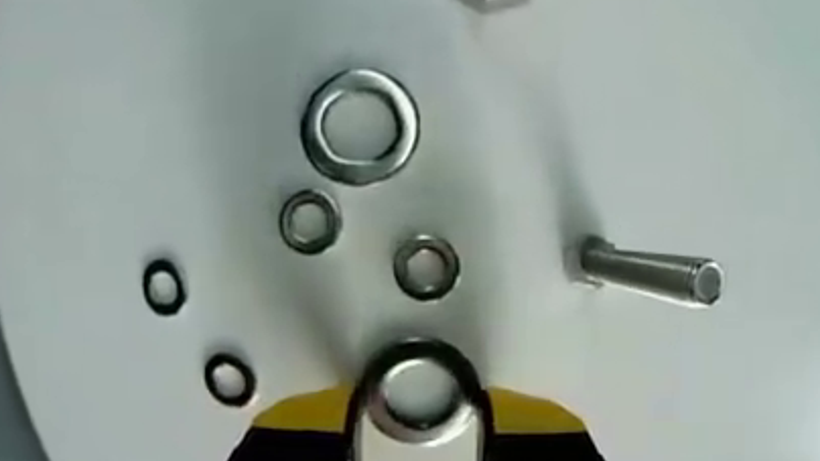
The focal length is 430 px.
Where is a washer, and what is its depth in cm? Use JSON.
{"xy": [354, 82], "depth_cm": 12.8}
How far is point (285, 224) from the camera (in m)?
0.13
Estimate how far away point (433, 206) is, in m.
0.13
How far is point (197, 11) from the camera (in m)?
0.13
